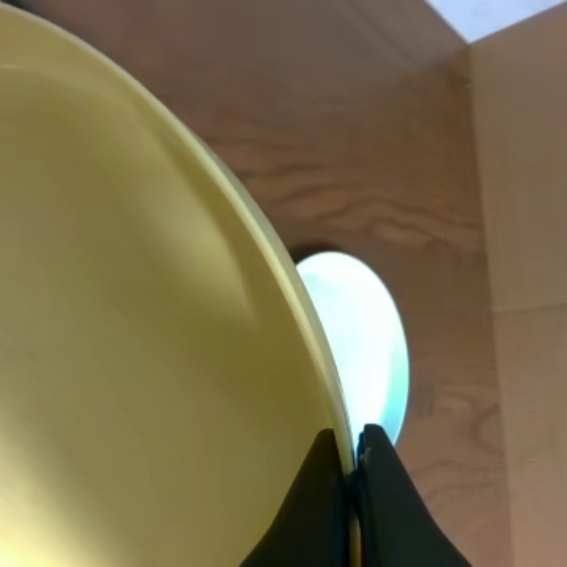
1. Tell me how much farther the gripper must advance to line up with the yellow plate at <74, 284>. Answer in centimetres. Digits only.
3.7
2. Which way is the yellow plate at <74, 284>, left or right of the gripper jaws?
left
